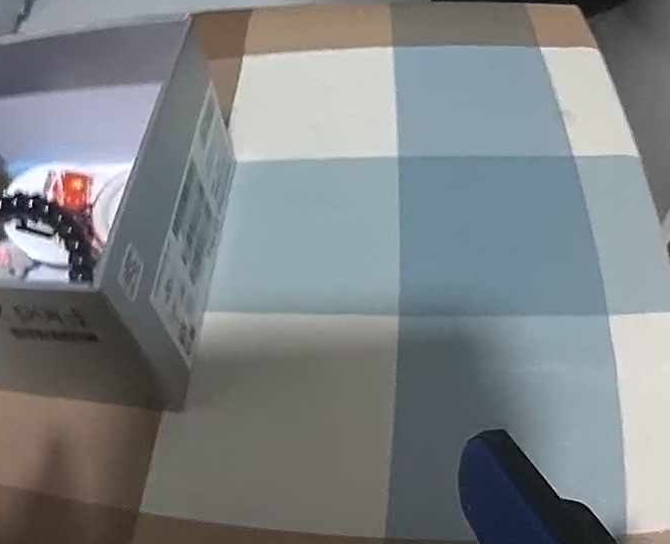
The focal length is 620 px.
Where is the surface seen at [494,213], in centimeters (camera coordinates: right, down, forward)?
(5.2, -1.8, 19.6)

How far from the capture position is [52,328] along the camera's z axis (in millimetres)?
129

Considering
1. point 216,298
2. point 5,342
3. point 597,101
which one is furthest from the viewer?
point 597,101

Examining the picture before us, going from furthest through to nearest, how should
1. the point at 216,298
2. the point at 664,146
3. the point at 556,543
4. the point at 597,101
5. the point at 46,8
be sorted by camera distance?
the point at 46,8 > the point at 664,146 > the point at 597,101 > the point at 216,298 > the point at 556,543

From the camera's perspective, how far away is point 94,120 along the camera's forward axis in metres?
0.20

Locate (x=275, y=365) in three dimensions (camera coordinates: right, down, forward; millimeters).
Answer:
(-16, 26, 173)

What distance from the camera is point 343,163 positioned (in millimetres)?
213

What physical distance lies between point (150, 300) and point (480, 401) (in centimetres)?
9.0

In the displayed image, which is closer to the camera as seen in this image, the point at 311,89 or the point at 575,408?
the point at 575,408

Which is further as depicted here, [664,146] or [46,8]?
[46,8]

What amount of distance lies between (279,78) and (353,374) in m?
0.13

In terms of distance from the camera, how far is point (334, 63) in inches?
9.66

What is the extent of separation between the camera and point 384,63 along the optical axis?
24.2cm

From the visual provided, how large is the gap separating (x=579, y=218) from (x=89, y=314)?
152 mm

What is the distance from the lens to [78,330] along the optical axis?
0.423 ft

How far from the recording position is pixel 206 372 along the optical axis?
173mm

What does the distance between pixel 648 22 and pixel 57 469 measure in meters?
0.45

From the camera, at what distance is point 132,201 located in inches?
5.09

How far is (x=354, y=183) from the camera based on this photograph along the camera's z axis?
208 millimetres

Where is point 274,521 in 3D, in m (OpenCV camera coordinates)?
(-0.013, 0.063, 0.148)

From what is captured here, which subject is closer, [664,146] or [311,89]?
[311,89]

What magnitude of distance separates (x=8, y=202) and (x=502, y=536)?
0.569ft

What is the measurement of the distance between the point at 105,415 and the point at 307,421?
0.06 m
